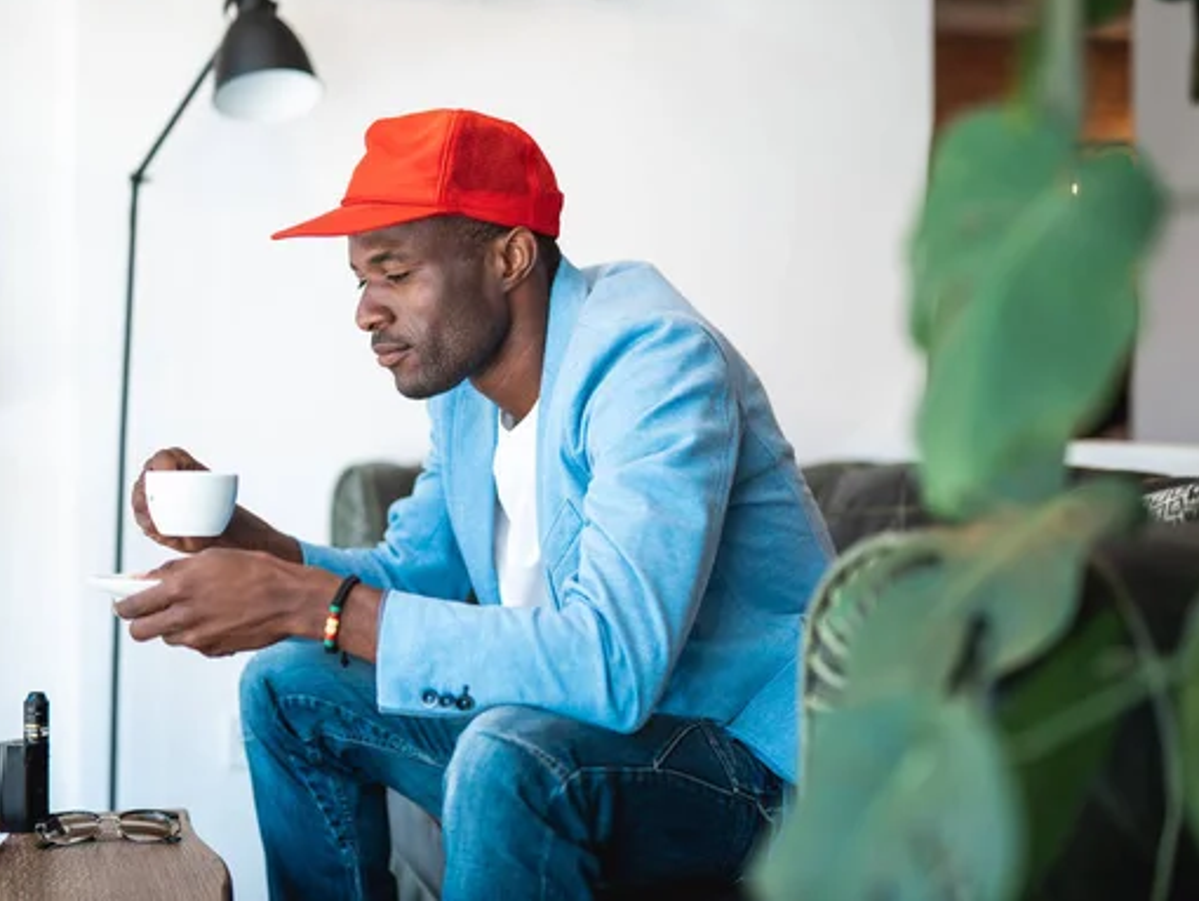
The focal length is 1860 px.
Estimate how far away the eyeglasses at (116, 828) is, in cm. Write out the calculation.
Endpoints: (35, 830), (181, 825)
Real span ≈ 15.3 cm
Apparent span = √((181 - 35)² + (830 - 825)²) = 146 px
Distance = focal length × real span / apparent span = 1860 × 15.3 / 146 = 194.9 cm
